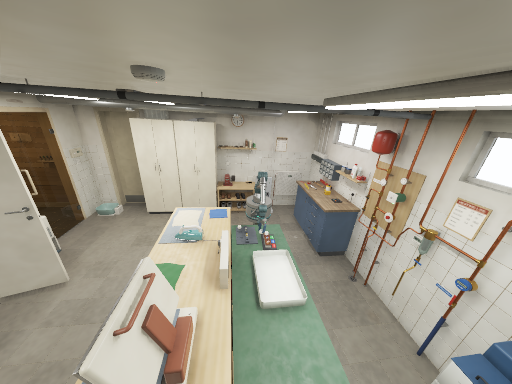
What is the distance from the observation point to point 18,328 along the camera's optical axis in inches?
71.11

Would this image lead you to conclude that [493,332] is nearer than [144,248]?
Yes

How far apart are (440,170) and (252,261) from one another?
6.261 ft

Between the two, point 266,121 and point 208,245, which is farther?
point 266,121

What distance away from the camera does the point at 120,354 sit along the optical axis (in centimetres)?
63.6

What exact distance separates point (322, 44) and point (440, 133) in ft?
6.79

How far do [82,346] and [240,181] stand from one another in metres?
3.31

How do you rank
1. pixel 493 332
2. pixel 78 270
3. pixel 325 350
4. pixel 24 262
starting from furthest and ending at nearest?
pixel 78 270 > pixel 24 262 > pixel 493 332 > pixel 325 350

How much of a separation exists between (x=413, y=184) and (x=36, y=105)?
5059 millimetres

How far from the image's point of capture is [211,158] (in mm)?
3533

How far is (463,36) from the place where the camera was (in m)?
0.28

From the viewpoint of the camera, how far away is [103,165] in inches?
147.25

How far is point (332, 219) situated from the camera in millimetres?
2726

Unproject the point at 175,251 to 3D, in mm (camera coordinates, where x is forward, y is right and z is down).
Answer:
(1676, -738, 545)

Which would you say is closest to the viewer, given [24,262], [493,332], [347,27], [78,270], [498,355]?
[347,27]

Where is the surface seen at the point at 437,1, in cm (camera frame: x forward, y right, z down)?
(20.7, 20.5, -21.5)

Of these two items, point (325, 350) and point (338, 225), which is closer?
point (325, 350)

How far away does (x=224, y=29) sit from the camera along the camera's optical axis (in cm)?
30.9

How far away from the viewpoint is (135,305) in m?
0.76

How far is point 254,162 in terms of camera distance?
4.13 m

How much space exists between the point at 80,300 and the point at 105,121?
3.15 m

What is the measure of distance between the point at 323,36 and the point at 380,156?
2521mm

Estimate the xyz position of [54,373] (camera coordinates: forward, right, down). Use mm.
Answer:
(1522, -1676, 1510)
